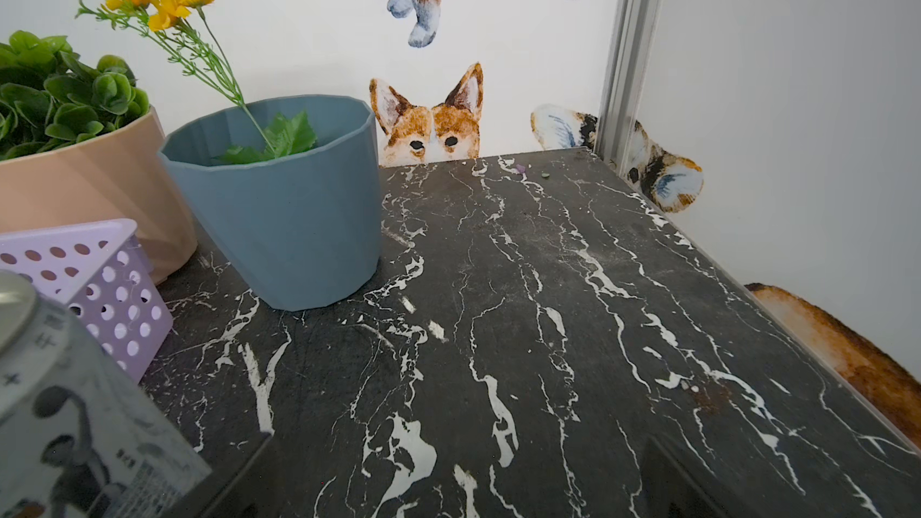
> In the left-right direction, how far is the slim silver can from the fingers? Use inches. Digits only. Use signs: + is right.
-3.8
